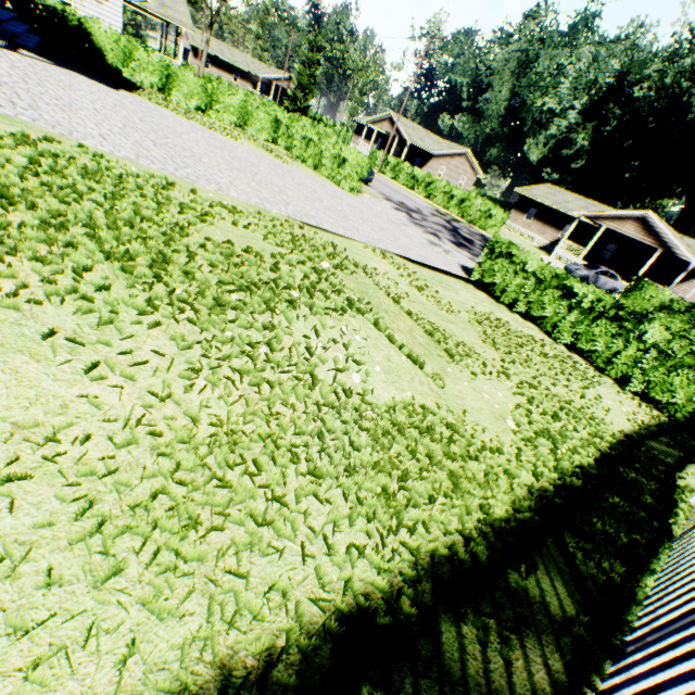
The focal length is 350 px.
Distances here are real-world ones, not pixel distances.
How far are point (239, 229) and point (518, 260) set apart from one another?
997cm

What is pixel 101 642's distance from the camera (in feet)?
4.30

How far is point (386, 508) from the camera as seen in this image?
2.30 metres

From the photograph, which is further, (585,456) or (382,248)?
(382,248)

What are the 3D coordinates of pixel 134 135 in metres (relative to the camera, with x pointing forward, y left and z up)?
(7.73, 4.75, 4.73)

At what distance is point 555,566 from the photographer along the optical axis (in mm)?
2678

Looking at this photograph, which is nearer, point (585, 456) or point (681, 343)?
point (585, 456)

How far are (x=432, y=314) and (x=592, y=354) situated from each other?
6.20 m

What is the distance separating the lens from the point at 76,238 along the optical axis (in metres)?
2.69

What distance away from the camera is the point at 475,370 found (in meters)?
5.54

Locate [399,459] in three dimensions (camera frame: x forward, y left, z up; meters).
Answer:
(2.81, -0.42, -0.91)

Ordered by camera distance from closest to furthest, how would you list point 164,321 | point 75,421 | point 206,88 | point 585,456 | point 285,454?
point 75,421 < point 285,454 < point 164,321 < point 585,456 < point 206,88

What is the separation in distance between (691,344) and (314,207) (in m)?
10.4

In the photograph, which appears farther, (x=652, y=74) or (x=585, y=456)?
(x=652, y=74)

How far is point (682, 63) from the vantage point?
40.9m

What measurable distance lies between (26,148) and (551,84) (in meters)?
93.1

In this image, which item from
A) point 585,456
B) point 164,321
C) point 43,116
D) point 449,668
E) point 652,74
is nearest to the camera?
point 449,668

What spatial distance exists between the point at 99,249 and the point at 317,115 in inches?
2662

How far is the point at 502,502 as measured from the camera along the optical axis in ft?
9.70

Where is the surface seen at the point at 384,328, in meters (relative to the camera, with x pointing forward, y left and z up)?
(3.94, -0.42, 0.22)

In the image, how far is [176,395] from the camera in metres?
2.26

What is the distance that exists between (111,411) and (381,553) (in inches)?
68.6

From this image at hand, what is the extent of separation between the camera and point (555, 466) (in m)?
3.92
